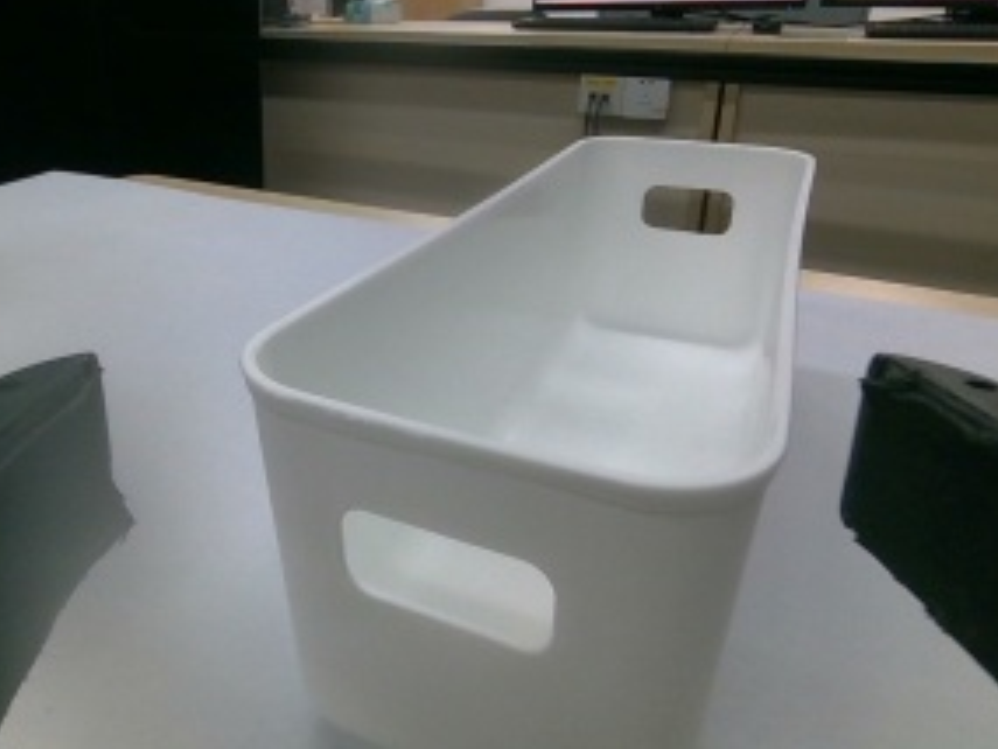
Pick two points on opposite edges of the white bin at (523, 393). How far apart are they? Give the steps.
True size ≈ 8.8 cm
Edge pixels: (259, 425), (777, 459)
Size in the image = √((777 − 259)² + (459 − 425)²) = 519 px
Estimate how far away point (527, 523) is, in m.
0.121
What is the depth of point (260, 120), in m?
1.507
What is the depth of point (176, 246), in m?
0.516
